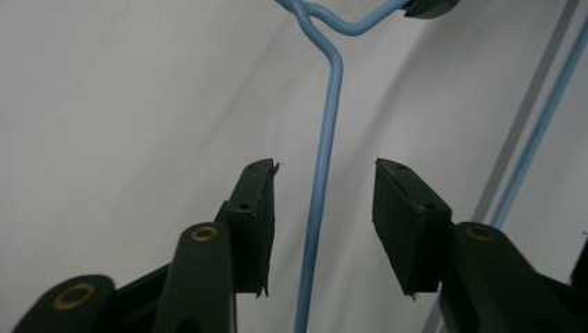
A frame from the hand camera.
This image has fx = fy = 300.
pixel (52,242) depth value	0.159 m
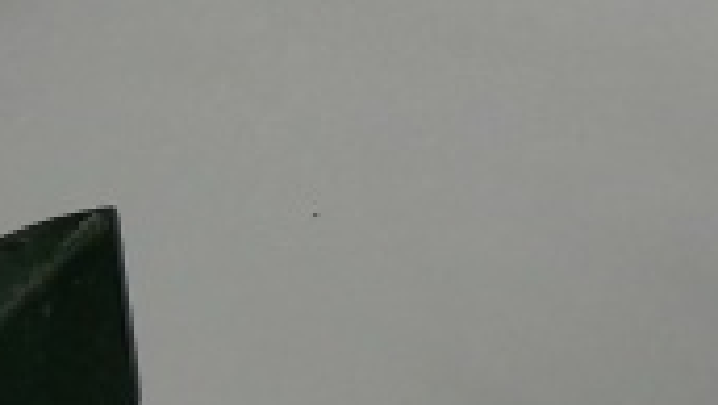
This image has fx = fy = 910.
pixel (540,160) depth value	0.292 m
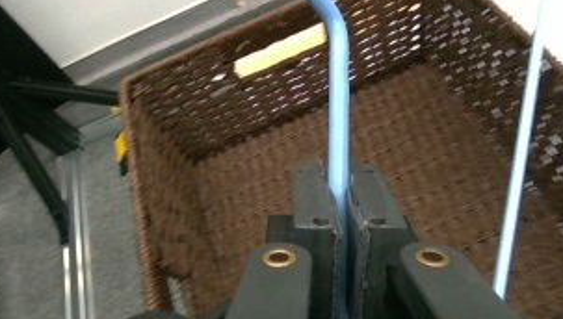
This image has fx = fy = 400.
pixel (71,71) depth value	1.369 m
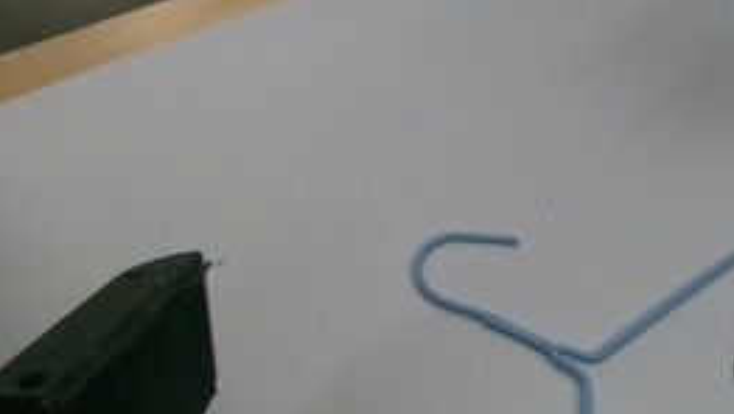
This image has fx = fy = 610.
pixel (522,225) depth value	0.320 m
